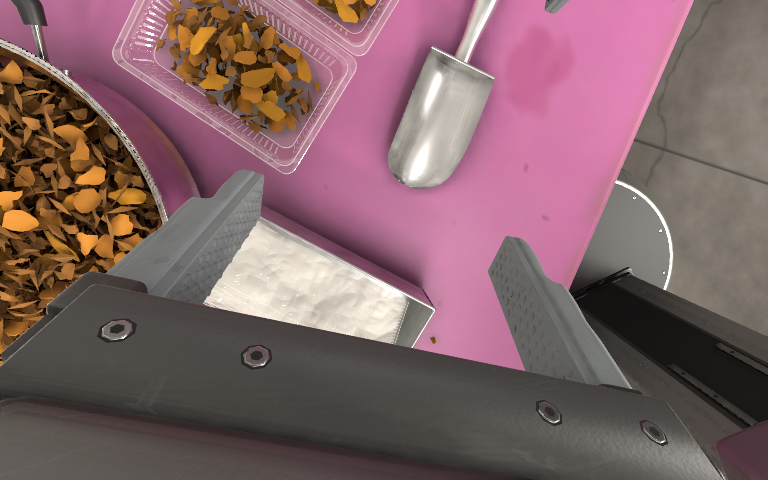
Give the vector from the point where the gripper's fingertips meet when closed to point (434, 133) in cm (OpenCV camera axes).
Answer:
(5.5, -11.0, 24.2)

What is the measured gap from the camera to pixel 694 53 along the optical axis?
3.477 feet

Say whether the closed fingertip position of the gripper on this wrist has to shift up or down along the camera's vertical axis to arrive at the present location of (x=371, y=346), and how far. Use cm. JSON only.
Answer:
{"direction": "down", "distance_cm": 2.5}

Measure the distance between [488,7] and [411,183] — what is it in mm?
181

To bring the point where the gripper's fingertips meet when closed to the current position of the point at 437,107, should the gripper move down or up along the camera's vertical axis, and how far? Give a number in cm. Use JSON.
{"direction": "up", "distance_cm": 13.7}

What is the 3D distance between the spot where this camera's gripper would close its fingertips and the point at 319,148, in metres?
0.277

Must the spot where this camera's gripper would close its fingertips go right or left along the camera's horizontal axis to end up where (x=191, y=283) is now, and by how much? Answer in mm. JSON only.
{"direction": "left", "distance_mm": 49}

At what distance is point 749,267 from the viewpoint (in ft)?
3.902

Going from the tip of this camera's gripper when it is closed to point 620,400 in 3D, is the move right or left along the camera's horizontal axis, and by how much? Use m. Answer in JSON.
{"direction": "right", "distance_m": 0.046}

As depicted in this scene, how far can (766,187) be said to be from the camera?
3.729ft

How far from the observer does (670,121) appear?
109.9cm

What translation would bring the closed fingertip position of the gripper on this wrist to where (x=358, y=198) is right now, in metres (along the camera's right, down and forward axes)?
(-0.029, -0.041, 0.261)

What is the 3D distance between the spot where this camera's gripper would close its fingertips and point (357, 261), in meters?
0.244

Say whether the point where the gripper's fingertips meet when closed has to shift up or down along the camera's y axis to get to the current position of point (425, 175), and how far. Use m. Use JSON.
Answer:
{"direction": "up", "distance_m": 0.066}

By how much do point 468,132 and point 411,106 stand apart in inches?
2.57

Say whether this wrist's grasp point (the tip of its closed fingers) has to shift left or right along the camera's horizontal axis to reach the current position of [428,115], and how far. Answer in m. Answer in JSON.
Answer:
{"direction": "right", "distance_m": 0.048}

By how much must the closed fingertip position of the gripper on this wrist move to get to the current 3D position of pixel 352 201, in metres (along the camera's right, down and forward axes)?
(-0.036, -0.038, 0.262)

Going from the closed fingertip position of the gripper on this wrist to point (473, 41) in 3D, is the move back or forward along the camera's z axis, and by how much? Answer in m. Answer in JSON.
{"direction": "forward", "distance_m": 0.200}

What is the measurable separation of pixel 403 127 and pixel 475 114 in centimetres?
7.6

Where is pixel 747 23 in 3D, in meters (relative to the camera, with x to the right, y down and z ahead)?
(1.043, -0.621, 1.043)
